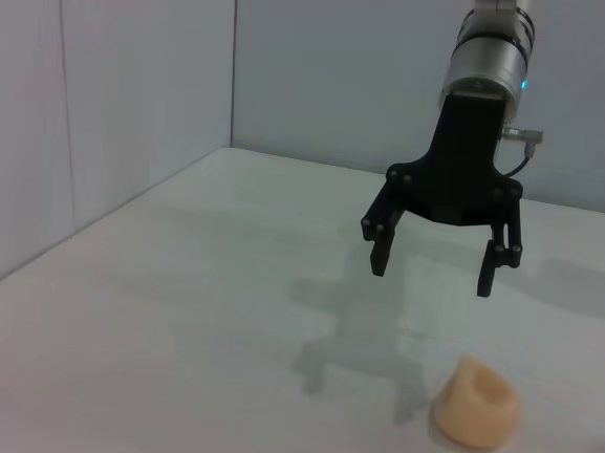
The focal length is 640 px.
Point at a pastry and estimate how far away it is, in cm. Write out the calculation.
Position in the image: (477, 404)
Endpoints: (457, 443), (499, 375)
Apparent size = sqrt((499 - 457)**2 + (443 - 375)**2) = 80 px
Real size ~ 5.4 cm
Distance = focal length * real size / apparent size = 640 * 5.4 / 80 = 43.2 cm
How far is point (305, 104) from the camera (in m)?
0.93
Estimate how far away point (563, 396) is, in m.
0.51
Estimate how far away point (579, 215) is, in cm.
90.6
